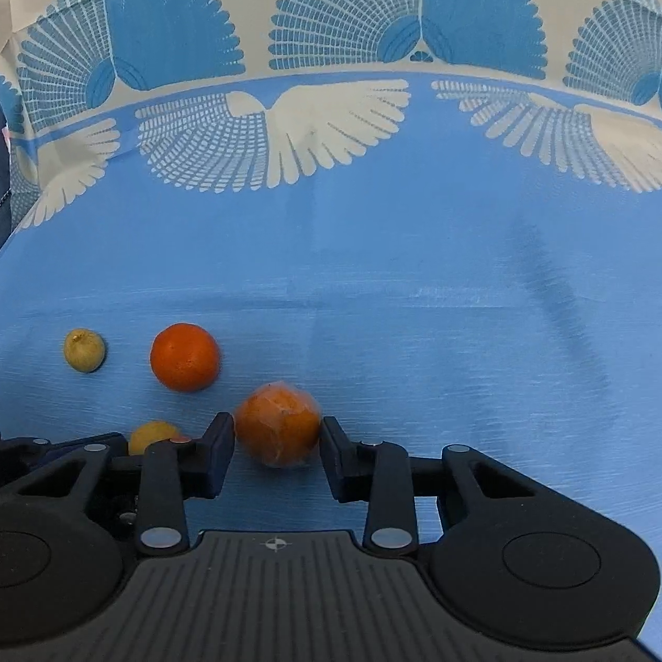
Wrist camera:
object width the plastic-wrapped orange at (279, 419) (m) = 0.035
